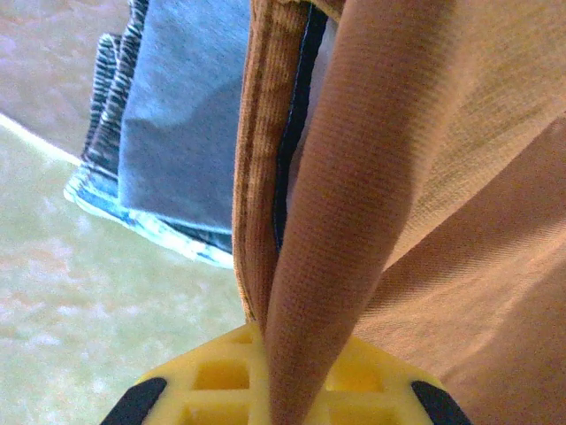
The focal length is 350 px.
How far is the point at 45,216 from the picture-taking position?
0.914 ft

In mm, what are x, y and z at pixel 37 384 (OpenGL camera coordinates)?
(-188, -132, -263)

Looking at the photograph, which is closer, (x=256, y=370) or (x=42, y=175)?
(x=256, y=370)

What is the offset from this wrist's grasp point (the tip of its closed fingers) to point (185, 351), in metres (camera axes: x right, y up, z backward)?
(-0.086, -0.091, -0.206)

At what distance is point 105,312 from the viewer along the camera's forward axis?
0.285 meters

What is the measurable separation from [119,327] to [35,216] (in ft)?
0.367

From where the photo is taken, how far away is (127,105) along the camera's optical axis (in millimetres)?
256

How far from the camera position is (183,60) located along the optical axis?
0.275 m

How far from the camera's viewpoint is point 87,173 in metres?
0.249

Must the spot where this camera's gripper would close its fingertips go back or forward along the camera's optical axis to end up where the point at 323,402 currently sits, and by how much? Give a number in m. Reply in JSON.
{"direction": "back", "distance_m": 0.039}

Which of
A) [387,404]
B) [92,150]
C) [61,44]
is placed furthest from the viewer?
[61,44]

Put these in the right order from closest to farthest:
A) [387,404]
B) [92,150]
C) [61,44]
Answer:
[387,404], [92,150], [61,44]

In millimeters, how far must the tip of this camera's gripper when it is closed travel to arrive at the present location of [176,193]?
184

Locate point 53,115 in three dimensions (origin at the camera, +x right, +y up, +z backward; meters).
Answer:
(-0.193, 0.081, -0.289)

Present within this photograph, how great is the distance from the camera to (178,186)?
0.848 ft

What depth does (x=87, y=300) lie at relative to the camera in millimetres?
282

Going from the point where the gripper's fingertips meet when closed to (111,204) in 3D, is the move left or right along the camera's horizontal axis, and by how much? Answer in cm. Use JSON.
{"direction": "left", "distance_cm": 13.1}

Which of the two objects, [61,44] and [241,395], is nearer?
[241,395]

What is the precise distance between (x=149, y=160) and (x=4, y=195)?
0.126m

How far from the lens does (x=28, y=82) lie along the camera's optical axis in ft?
0.938

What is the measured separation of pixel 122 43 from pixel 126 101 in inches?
1.68

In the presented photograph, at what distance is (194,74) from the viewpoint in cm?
27.8

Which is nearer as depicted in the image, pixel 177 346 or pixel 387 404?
pixel 387 404

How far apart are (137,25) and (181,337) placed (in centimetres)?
25.6

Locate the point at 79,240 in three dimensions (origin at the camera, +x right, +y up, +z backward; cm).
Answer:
(-16.8, -2.3, -28.5)

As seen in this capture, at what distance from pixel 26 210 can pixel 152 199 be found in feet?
0.385
